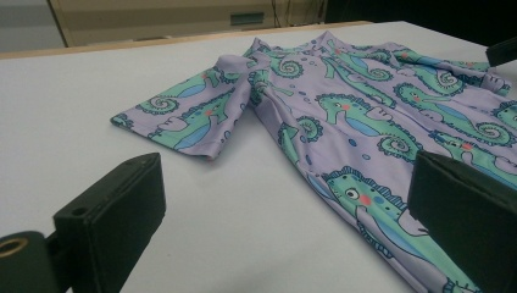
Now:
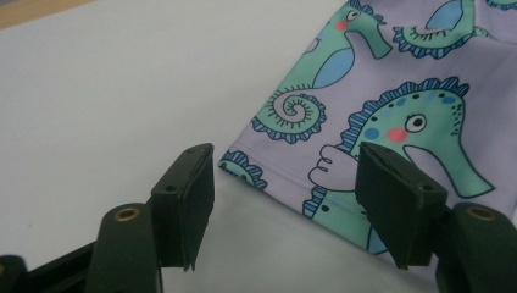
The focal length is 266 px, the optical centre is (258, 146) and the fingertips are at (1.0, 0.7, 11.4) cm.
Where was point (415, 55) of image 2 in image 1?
[226, 83]
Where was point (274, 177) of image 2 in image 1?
[138, 125]
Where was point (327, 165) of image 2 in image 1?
[169, 123]
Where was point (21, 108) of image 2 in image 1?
out of view
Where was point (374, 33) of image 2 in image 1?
[214, 77]
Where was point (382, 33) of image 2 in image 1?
[216, 75]
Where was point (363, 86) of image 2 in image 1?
[203, 97]
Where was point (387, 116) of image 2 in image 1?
[208, 106]
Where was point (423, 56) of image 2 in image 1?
[229, 83]
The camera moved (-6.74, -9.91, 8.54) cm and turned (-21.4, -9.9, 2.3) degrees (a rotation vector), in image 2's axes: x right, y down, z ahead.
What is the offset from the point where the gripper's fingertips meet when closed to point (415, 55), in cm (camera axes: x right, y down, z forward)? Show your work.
In image 1: (226, 83)
Lens distortion: small
With the camera's turn undone = (226, 83) rotated by (21.4, 9.9, -2.3) degrees = (266, -37)
Shift in x = 266 - 415 = -149 px
Pixels from centre = 266 - 258 = 8 px
Depth = (focal length * move right - pixels from centre * move ahead) / shift = (266 * (-6.74) - 8 * 8.54) / (-149) = (-1792.84 - 68.32) / (-149) = -1861.16 / (-149) = 12.5 cm
Right of the camera = (x - centre x) * depth / focal length = (415 - 258) * 12.5 / 266 = 7.4 cm
Down from the camera = (y - centre y) * depth / focal length = (55 - 146) * 12.5 / 266 = -4.3 cm
Offset = (right, down, depth) - fingertips = (7.4, -4.3, 12.5) - (1.0, 0.7, 11.4) = (6.4, -5.0, 1.1) cm
Would the fingertips close on that exact spot? no
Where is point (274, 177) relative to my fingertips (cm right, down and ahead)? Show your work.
In image 1: (138, 125)
Lens distortion: small
With the camera's turn undone = (138, 125) rotated by (21.4, 9.9, -2.3) degrees = (178, 26)
Shift in y = 26 - 177 = -151 px
Pixels from centre = 26 - 146 = -120 px
Depth = (focal length * move down - pixels from centre * move ahead) / shift = (266 * (-9.91) - (-120) * 8.54) / (-151) = (-2636.06 - (-1024.8)) / (-151) = -1611.26 / (-151) = 10.7 cm
Right of the camera = (x - centre x) * depth / focal length = (274 - 258) * 10.7 / 266 = 0.6 cm
Down from the camera = (y - centre y) * depth / focal length = (177 - 146) * 10.7 / 266 = 1.2 cm
Offset = (right, down, depth) - fingertips = (0.6, 1.2, 10.7) - (1.0, 0.7, 11.4) = (-0.4, 0.5, -0.7) cm
Would the fingertips close on that exact spot? yes
